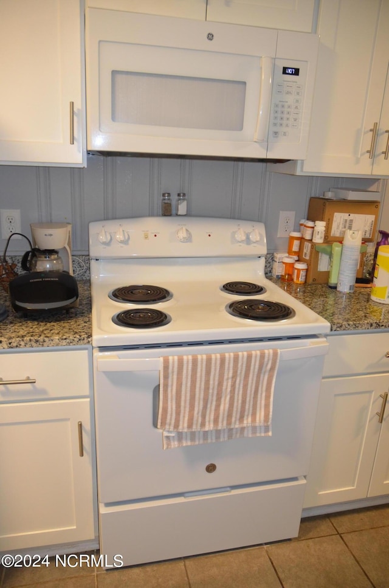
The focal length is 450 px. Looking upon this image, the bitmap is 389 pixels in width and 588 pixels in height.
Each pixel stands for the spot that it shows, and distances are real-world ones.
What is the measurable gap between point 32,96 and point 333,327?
1.24 meters

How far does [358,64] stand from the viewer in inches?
64.6

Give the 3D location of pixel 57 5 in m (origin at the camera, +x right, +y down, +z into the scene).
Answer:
(-0.41, -0.87, 1.35)

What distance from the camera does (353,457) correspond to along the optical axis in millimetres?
1775

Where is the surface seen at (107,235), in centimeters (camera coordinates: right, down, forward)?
(-34, -23, 179)

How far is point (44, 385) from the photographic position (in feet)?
4.57

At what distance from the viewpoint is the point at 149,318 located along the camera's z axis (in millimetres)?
1438

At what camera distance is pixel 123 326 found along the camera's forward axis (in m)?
1.39

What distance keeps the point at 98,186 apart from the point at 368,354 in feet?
4.09

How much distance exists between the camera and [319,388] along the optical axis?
1553 millimetres

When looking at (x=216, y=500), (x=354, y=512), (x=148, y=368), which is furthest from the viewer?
(x=354, y=512)

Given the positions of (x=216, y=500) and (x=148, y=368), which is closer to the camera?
(x=148, y=368)

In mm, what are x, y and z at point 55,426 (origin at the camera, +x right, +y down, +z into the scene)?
(-449, 427, 1444)

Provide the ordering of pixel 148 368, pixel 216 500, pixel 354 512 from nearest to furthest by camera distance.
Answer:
pixel 148 368 → pixel 216 500 → pixel 354 512

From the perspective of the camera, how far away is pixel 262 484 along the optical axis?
1622 mm

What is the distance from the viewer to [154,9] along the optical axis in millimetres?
1419

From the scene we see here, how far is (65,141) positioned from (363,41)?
1.12 meters

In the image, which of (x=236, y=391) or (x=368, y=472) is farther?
(x=368, y=472)

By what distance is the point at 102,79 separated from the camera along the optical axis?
1418 mm

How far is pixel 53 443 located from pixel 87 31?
1.30 m

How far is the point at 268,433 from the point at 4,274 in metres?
1.16

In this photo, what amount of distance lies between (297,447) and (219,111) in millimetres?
1211

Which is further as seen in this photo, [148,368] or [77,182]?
[77,182]
